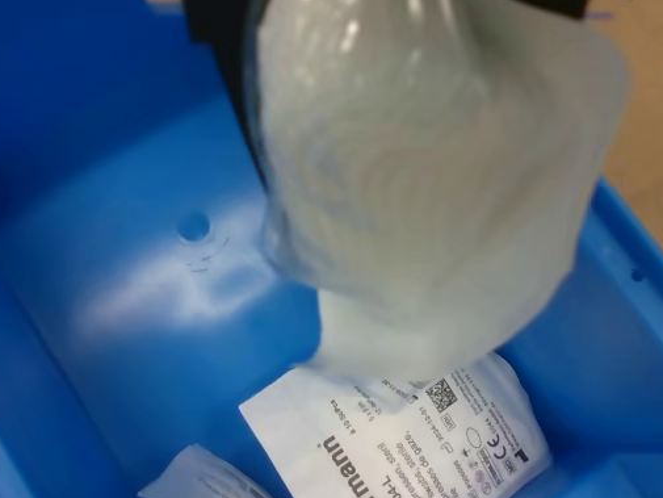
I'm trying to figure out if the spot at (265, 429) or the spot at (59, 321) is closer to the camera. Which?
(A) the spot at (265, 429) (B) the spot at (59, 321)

(A) the spot at (265, 429)

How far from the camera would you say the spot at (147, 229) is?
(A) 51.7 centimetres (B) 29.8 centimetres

(B) 29.8 centimetres

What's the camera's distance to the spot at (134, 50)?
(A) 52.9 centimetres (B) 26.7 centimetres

(B) 26.7 centimetres

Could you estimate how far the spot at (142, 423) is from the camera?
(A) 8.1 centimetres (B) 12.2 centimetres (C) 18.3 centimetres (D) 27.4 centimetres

(D) 27.4 centimetres

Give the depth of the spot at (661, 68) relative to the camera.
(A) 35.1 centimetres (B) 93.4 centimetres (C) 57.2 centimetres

(A) 35.1 centimetres

